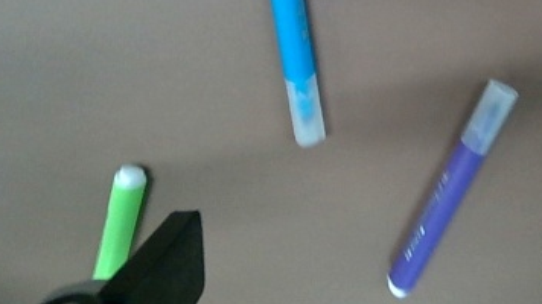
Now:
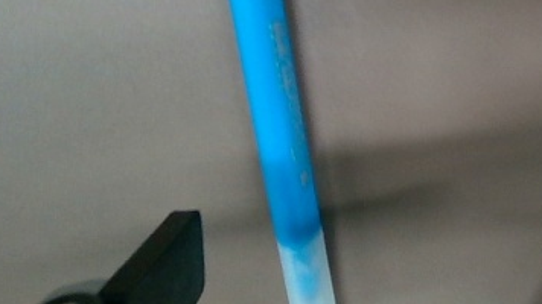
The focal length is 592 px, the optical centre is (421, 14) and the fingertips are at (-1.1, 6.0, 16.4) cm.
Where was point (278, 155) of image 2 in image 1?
[287, 17]
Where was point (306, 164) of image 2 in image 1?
[305, 27]
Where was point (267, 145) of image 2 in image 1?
[280, 10]
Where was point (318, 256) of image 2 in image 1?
[313, 90]
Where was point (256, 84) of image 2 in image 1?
out of view
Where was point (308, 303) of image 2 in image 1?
[305, 122]
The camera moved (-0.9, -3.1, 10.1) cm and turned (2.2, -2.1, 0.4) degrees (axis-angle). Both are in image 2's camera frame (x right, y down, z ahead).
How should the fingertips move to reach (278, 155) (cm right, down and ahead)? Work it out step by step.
In image 1: (287, 17)
Lens distortion: small
With the camera's turn undone = (287, 17) rotated by (-2.2, 2.1, -0.4) degrees = (310, 40)
Disparity in y = 40 - 155 = -115 px
Pixels from centre = 40 - 14 = 26 px
Depth = (focal length · move down - pixels from centre · move ahead) / disparity = (592 · (-3.1) - 26 · 10.1) / (-115) = (-1835.2 - 262.6) / (-115) = -2097.8 / (-115) = 18.2 cm
Right of the camera = (x - centre x) · depth / focal length = (278 - 421) · 18.2 / 592 = -4.4 cm
Down from the camera = (y - centre y) · depth / focal length = (155 - 14) · 18.2 / 592 = 4.3 cm
From the fingertips = (right, down, depth) - fingertips = (-4.4, 4.3, 18.2) - (-1.1, 6.0, 16.4) = (-3.3, -1.7, 1.8) cm
Between the fingers? no
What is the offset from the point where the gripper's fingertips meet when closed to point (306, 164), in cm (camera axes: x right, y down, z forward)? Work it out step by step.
In image 1: (305, 27)
Lens distortion: small
With the camera's turn undone = (305, 27) rotated by (-2.2, 2.1, -0.4) degrees = (327, 50)
Disparity in y = 50 - 164 = -114 px
Pixels from centre = 50 - 14 = 36 px
Depth = (focal length · move down - pixels from centre · move ahead) / disparity = (592 · (-3.1) - 36 · 10.1) / (-114) = (-1835.2 - 363.6) / (-114) = -2198.8 / (-114) = 19.3 cm
Right of the camera = (x - centre x) · depth / focal length = (306 - 421) · 19.3 / 592 = -3.7 cm
Down from the camera = (y - centre y) · depth / focal length = (164 - 14) · 19.3 / 592 = 4.9 cm
From the fingertips = (right, down, depth) - fingertips = (-3.7, 4.9, 19.3) - (-1.1, 6.0, 16.4) = (-2.6, -1.1, 2.9) cm
Between the fingers? no
